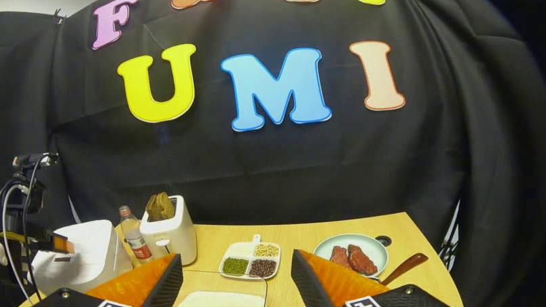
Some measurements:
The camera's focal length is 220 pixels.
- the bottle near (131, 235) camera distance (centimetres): 44.7
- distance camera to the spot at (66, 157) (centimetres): 72.5
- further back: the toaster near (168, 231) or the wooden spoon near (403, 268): toaster
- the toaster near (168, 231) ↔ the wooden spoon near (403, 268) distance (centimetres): 49.8
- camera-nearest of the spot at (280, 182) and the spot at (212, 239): spot at (212, 239)
